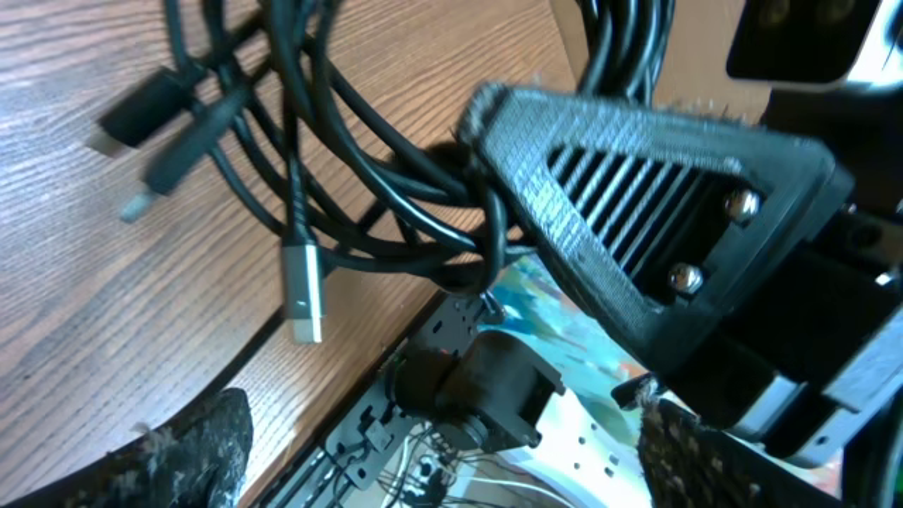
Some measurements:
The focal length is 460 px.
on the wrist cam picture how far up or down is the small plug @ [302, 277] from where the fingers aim 1.1 cm up.
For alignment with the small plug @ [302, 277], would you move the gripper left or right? Left.
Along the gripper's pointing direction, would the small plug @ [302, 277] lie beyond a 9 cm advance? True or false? False.
